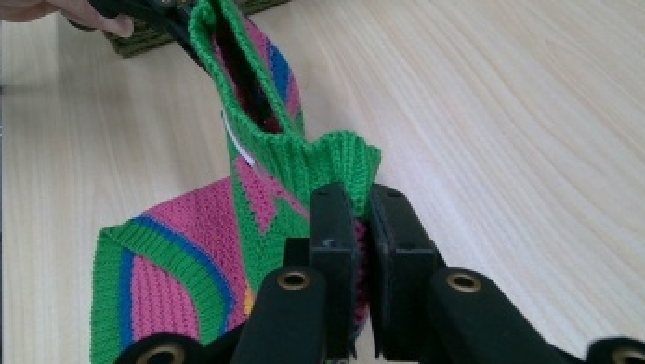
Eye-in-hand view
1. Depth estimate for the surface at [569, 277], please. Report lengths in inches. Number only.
8.8
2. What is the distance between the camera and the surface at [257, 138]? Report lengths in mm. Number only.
141
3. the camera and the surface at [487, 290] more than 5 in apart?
no
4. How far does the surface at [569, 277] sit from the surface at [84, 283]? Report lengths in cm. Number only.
28.7
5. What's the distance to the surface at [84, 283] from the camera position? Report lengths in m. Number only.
0.249
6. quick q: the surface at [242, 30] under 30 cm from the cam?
yes
